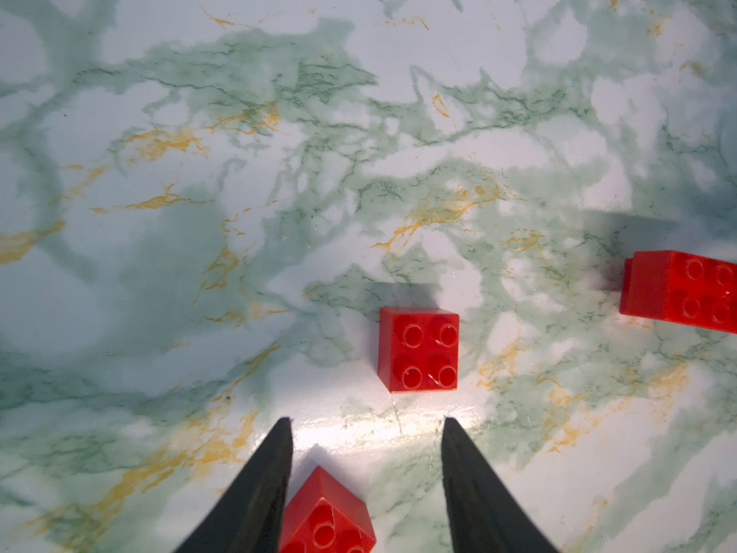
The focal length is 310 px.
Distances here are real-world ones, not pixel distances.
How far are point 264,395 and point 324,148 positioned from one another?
0.108 m

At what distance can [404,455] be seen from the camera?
15.6 cm

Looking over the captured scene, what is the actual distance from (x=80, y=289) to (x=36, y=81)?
0.251 ft

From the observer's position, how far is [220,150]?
0.425 ft

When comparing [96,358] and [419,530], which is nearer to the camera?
[96,358]

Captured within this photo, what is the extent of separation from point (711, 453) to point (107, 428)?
0.341 meters

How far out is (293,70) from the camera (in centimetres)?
13.6

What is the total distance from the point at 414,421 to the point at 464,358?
1.52 inches

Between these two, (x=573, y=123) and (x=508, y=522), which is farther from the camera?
(x=573, y=123)

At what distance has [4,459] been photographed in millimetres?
115

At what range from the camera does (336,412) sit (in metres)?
0.147

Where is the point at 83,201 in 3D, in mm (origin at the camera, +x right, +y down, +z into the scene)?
(-112, -28, 118)

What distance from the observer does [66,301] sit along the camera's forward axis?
118 millimetres

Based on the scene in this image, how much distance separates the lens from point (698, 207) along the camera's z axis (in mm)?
202

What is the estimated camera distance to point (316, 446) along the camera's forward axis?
14.5cm

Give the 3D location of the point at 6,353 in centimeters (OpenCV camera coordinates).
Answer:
(-13.5, 2.7, 11.4)

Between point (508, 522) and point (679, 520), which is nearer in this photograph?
point (508, 522)

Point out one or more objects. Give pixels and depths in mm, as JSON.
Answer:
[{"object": "single brick", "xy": [325, 517], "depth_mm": 129}]
